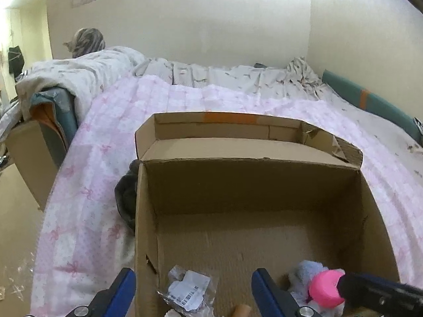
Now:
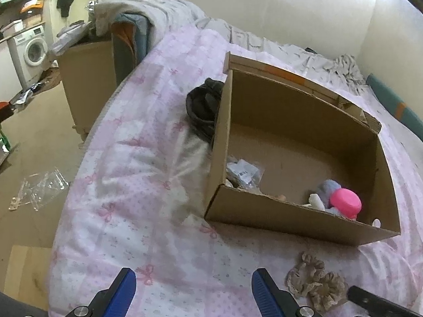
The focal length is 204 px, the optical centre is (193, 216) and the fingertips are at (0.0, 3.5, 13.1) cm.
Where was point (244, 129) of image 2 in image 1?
[187, 220]
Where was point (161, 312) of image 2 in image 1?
out of view
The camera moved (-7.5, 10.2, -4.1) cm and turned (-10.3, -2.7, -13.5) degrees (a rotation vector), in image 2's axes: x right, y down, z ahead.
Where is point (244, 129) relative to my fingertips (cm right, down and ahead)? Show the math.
Same point in image 1: (187, 220)
Lens distortion: too large to triangulate
Estimated depth ≈ 31.0 cm
Right of the camera ≈ 8.4 cm
Down from the camera ≈ -14.5 cm
From the fingertips = (right, down, depth) − fingertips = (8.4, -14.5, 31.0) − (0.0, 3.5, 13.1) = (8.4, -18.0, 17.9) cm
If I closed now, would that point be between the fingertips? no
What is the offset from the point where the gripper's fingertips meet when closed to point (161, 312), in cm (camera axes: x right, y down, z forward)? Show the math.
Same point in image 1: out of view, so can't triangulate
Estimated depth ≈ 18.2 cm
Right of the camera ≈ -3.2 cm
Down from the camera ≈ 9.4 cm
From the fingertips = (right, down, depth) − fingertips = (-3.2, 9.4, 18.2) − (0.0, 3.5, 13.1) = (-3.2, 5.9, 5.1) cm
If I closed now, would that point be between the fingertips? no
